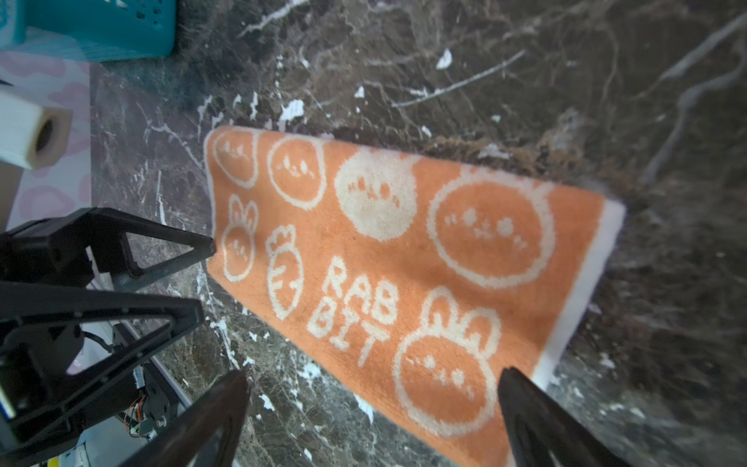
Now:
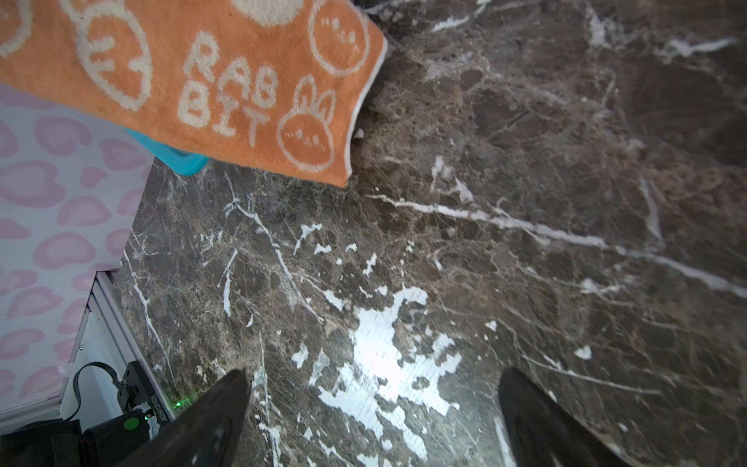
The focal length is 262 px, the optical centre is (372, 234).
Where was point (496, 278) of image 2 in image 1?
[354, 38]
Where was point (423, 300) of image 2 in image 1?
[300, 110]
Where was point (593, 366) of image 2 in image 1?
[456, 68]
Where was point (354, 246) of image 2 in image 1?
[239, 98]
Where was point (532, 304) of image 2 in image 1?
[389, 43]
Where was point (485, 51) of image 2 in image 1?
out of view
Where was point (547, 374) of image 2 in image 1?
[417, 108]
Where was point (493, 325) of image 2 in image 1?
[361, 91]
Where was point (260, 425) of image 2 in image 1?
[211, 324]
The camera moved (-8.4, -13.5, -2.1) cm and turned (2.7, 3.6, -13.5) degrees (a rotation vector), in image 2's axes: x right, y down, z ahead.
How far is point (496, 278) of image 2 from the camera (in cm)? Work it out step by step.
In image 1: (354, 38)
Lens distortion: small, but non-square pixels can throw off triangulation
Depth by eye ≈ 18.6 cm
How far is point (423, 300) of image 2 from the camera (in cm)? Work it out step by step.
In image 1: (300, 110)
Lens distortion: small, but non-square pixels can throw off triangulation
Depth by eye ≈ 21.0 cm
